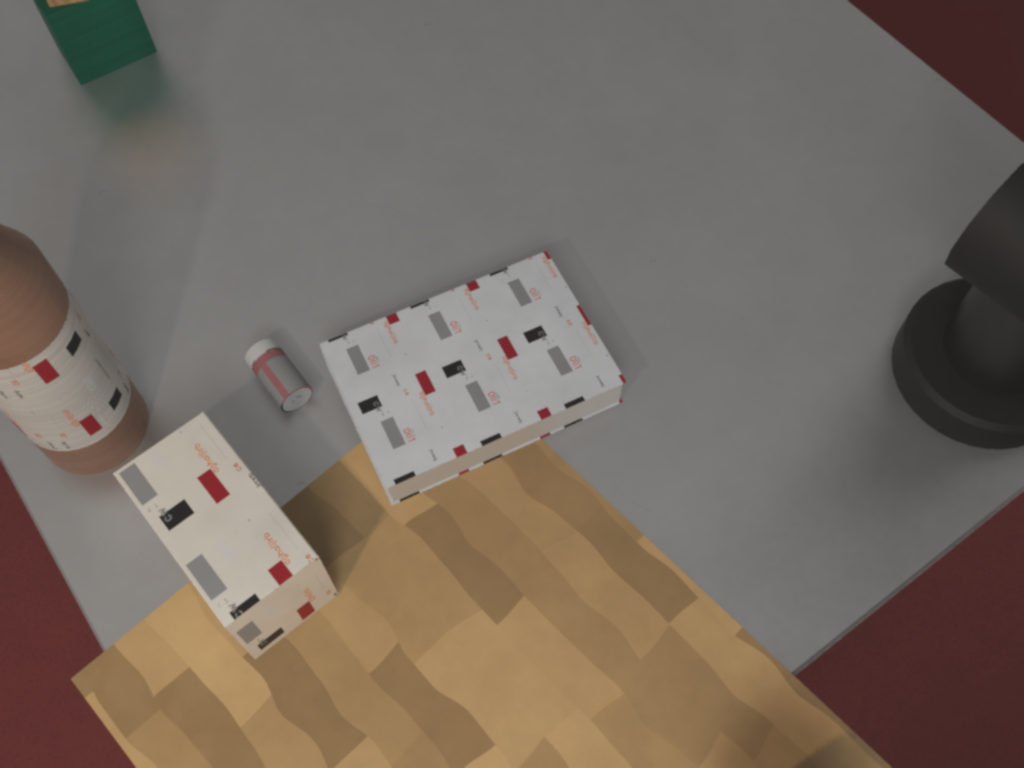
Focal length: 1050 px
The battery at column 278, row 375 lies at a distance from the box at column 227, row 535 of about fifteen centimetres.
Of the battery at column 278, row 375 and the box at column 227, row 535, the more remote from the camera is the battery.
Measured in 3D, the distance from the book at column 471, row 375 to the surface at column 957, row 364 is thirty-three centimetres.
